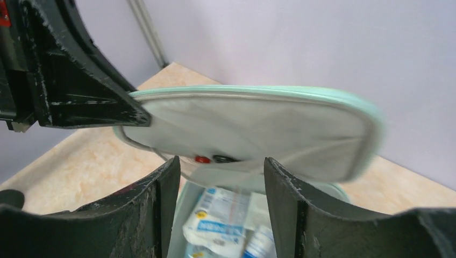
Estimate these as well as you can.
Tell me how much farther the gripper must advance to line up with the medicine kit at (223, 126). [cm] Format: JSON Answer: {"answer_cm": 6.0}
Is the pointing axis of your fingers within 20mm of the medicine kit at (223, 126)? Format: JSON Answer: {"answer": false}
